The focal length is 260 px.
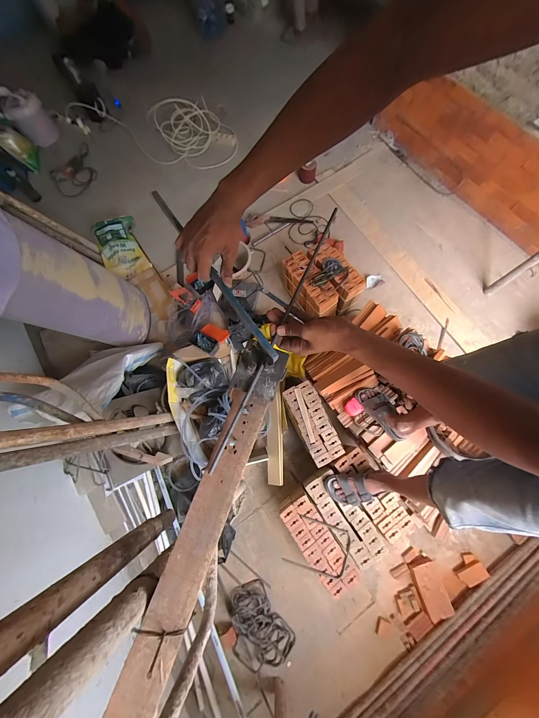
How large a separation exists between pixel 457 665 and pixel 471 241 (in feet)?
6.799

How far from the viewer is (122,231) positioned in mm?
1586

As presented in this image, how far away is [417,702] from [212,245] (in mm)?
1707

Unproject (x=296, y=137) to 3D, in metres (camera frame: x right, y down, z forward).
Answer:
(0.035, -0.280, 0.328)

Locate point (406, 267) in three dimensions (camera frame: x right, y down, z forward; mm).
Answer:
(828, -555, 1576)

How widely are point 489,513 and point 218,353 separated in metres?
1.167

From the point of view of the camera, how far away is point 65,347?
1.530 meters

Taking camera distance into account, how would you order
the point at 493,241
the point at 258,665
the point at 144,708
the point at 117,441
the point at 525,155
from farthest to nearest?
the point at 493,241 → the point at 525,155 → the point at 258,665 → the point at 117,441 → the point at 144,708

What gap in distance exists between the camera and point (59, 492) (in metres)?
1.047

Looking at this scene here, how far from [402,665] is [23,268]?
207.6cm

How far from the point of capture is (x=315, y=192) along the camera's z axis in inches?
66.80

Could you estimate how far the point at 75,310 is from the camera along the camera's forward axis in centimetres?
107.7

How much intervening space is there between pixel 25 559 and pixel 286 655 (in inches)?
41.36

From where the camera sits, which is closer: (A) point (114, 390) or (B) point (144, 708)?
(B) point (144, 708)

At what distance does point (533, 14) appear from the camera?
0.197 m

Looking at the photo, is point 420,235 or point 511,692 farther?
point 420,235

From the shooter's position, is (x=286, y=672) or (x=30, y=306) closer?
(x=30, y=306)

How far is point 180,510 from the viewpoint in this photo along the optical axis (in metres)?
1.092

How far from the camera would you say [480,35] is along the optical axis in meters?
0.220

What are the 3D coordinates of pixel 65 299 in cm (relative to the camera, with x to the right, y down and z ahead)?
(-81.0, -23.7, 103.2)

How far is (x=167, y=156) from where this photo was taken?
6.145ft

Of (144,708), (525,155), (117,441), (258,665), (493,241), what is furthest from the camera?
(493,241)

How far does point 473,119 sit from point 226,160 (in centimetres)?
154.5
